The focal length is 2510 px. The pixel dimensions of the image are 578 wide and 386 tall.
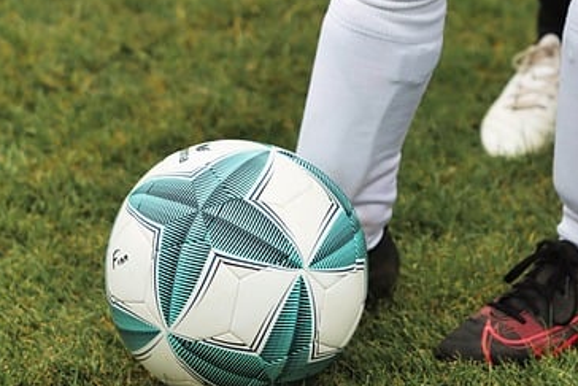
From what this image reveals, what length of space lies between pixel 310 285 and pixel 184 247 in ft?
0.80

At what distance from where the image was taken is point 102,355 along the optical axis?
16.9ft

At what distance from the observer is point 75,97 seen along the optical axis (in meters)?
7.17

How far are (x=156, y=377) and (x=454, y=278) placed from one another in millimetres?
1100

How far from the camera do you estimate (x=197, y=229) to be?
4589mm

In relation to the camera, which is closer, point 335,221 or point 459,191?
point 335,221

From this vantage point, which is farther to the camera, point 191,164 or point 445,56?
point 445,56

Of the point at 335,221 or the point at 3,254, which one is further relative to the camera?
the point at 3,254

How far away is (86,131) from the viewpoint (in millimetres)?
6885

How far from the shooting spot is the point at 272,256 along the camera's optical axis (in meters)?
4.58

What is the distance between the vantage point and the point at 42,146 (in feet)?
22.2

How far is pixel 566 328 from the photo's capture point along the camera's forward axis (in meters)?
5.16

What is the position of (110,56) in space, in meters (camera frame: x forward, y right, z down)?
(7.59, -0.54, -0.41)

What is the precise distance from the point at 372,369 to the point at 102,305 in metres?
0.73

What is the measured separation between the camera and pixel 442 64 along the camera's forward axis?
7574 millimetres

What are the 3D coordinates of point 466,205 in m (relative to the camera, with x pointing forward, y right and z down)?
(6.23, 0.44, 0.03)

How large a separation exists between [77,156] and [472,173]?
1043 millimetres

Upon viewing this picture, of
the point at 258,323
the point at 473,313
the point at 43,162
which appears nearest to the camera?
the point at 258,323

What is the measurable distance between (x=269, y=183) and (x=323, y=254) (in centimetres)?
17

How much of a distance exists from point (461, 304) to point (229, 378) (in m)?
0.99

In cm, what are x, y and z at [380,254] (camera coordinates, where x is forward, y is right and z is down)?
(539, 20, 13)

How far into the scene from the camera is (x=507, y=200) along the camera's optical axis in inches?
247

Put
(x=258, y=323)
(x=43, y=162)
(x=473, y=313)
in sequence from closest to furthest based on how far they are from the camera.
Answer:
(x=258, y=323), (x=473, y=313), (x=43, y=162)
